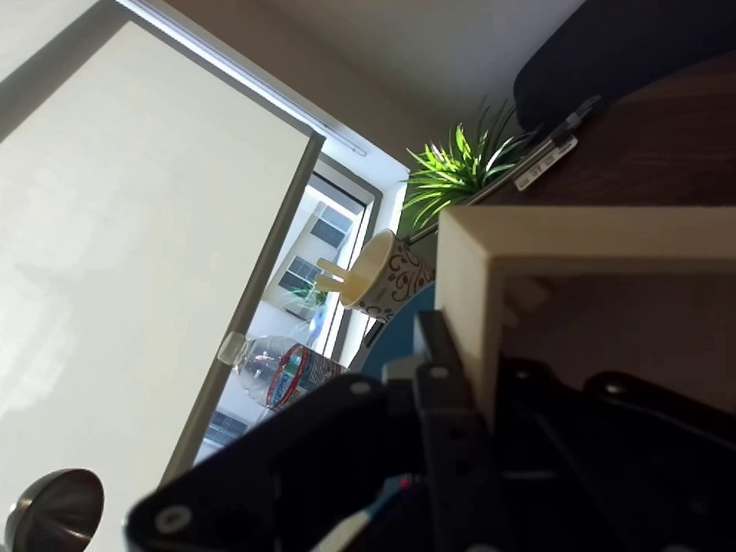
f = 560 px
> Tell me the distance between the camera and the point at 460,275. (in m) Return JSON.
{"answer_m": 0.14}
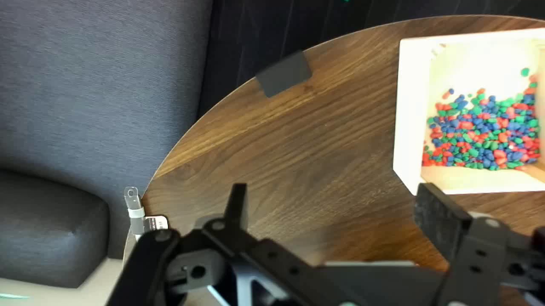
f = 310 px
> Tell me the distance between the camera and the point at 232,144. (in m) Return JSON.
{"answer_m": 0.35}
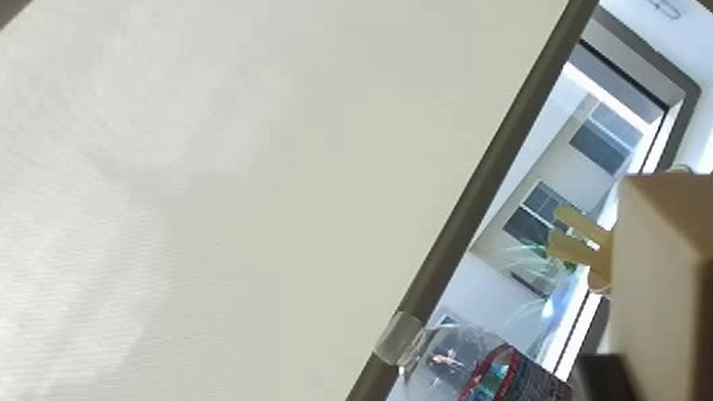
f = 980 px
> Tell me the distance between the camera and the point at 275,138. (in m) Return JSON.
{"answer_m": 1.37}
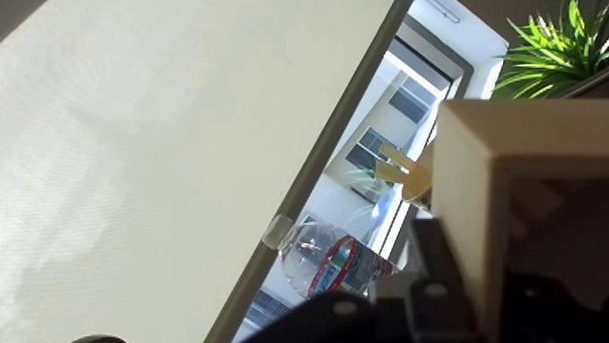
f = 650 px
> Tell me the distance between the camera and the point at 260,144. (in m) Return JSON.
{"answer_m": 1.40}
